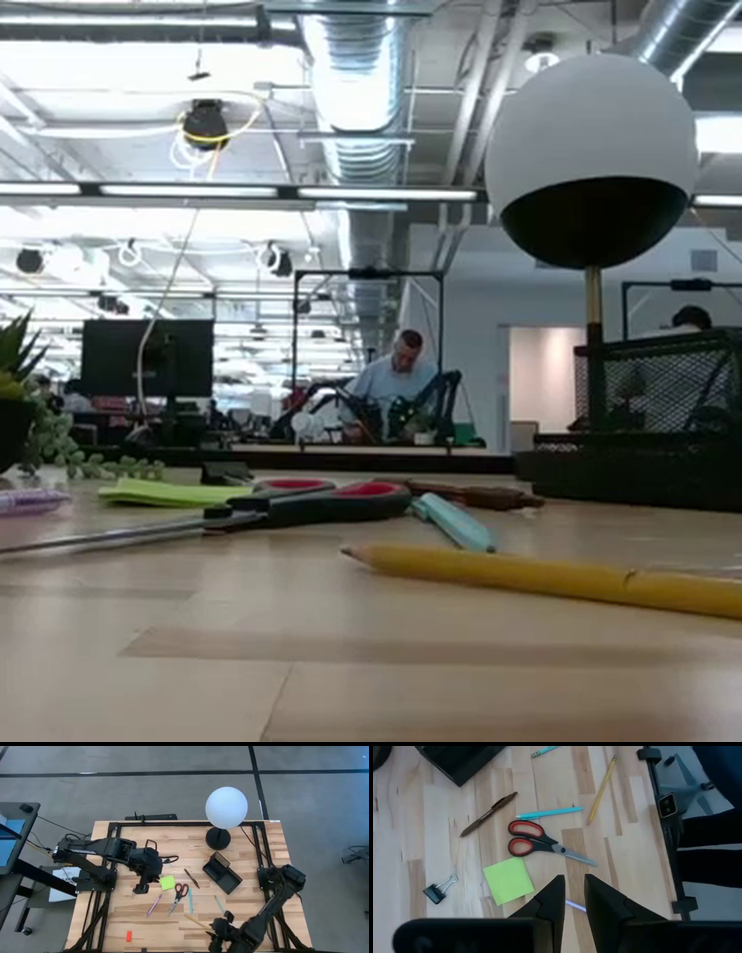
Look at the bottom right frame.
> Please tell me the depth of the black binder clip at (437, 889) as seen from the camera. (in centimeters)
approx. 33.7cm
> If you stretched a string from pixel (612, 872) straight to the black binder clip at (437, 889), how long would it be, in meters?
approx. 0.339m
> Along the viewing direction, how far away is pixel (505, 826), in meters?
approx. 0.378m
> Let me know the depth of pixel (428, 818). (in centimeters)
approx. 35.9cm
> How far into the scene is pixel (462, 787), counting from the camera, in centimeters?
approx. 37.9cm
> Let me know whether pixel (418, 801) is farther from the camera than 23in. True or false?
false
